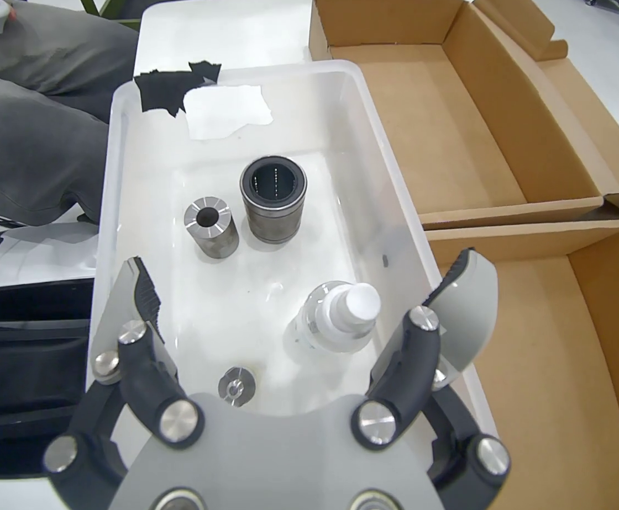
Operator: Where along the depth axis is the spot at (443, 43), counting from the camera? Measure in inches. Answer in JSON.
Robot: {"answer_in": 14.8}
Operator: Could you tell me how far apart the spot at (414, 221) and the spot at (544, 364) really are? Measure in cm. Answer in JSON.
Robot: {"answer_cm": 20.6}
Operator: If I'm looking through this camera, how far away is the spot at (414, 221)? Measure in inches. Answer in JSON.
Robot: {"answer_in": 6.6}
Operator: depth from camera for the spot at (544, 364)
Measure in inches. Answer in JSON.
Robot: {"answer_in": 9.6}
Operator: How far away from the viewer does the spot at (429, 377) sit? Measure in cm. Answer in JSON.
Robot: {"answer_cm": 7.5}
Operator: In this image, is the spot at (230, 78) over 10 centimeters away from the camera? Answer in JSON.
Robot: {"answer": true}
